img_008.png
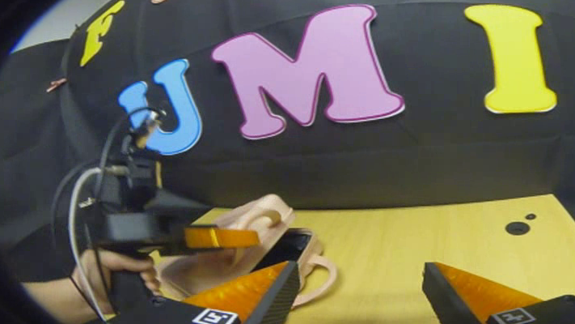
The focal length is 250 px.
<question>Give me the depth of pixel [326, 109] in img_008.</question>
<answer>about 476 mm</answer>
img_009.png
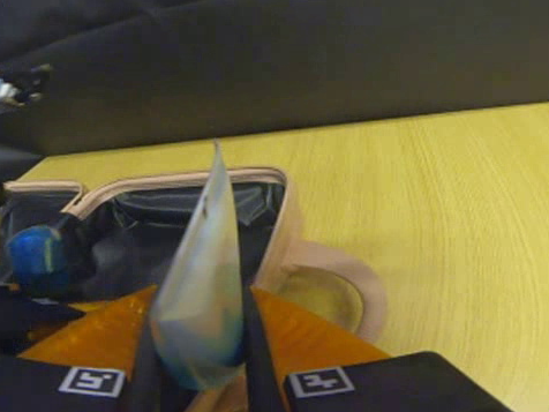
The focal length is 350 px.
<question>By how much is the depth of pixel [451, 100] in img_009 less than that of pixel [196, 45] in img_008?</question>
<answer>115 mm</answer>
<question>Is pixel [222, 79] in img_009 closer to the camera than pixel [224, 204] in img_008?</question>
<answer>yes</answer>
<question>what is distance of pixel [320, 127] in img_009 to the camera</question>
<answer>about 447 mm</answer>
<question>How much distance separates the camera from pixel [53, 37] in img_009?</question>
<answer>about 323 mm</answer>
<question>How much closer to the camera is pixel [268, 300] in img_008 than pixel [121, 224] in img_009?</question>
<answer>269 mm</answer>
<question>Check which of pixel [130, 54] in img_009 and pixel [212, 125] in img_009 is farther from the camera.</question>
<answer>pixel [212, 125] in img_009</answer>
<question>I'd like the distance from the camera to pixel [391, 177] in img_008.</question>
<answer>about 511 mm</answer>
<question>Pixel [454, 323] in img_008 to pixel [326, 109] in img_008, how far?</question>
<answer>about 458 mm</answer>
